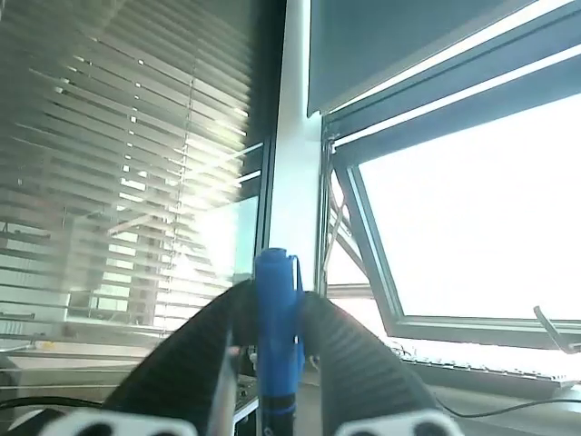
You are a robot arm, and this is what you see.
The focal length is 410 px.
> Which of the spot at pixel (494, 245) and the spot at pixel (346, 320) is at the greater distance from the camera? Tell me briefly.
The spot at pixel (494, 245).
> I need to know which of the spot at pixel (459, 94) and the blue pen @ (277, 336) is farther from the camera. Answer in a sentence.
That would be the spot at pixel (459, 94).
> i need the depth for the spot at pixel (398, 391)
[centimeters] Tell me briefly.
Somewhere near 8.5 cm.
